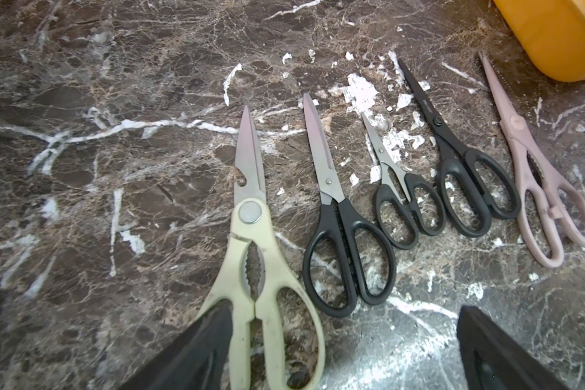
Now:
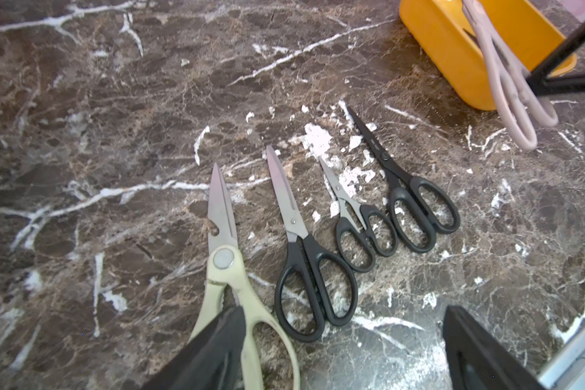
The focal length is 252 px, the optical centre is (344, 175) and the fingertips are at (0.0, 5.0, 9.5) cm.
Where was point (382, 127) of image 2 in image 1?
[436, 87]
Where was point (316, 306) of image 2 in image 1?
[349, 279]
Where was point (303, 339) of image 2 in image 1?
[330, 312]
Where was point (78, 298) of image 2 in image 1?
[94, 234]
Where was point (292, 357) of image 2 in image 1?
[318, 329]
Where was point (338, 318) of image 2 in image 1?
[371, 296]
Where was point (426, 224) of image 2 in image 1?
[480, 204]
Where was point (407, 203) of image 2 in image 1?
[460, 178]
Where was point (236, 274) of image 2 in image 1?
[263, 232]
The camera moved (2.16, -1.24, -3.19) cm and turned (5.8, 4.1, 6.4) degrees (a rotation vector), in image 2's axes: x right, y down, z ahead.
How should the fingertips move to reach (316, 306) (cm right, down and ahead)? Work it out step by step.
Same point in image 1: (349, 279)
Lens distortion: small
Corrected for the turn = (349, 279) rotated by (-5.8, -4.1, -6.4) degrees = (344, 310)
Disparity in x = 344 - 316 = 28 px
Pixels from centre = 344 - 344 = 0 px
Depth = (focal length × move right - pixels from centre × move ahead) / disparity = (252 × 2.16 - 0 × (-3.19)) / 28 = (544.32 - 0) / 28 = 544.32 / 28 = 19.4 cm
Right of the camera ≈ -2.1 cm
Down from the camera ≈ 9.5 cm
Offset = (right, down, depth) - fingertips = (-2.1, 9.5, 19.4) - (0.0, 5.0, 9.5) = (-2.1, 4.5, 9.9) cm
Between the fingers? no
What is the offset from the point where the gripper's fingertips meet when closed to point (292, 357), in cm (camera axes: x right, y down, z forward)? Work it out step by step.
Same point in image 1: (318, 329)
Lens distortion: small
Corrected for the turn = (318, 329) rotated by (-5.8, -4.1, -6.4) degrees = (317, 371)
Disparity in x = 317 - 292 = 25 px
Pixels from centre = 317 - 344 = -27 px
Depth = (focal length × move right - pixels from centre × move ahead) / disparity = (252 × 2.16 - (-27) × (-3.19)) / 25 = (544.32 - 86.13) / 25 = 458.19 / 25 = 18.3 cm
Right of the camera ≈ -3.7 cm
Down from the camera ≈ 12.4 cm
Offset = (right, down, depth) - fingertips = (-3.7, 12.4, 18.3) - (0.0, 5.0, 9.5) = (-3.7, 7.4, 8.8) cm
Between the fingers? no
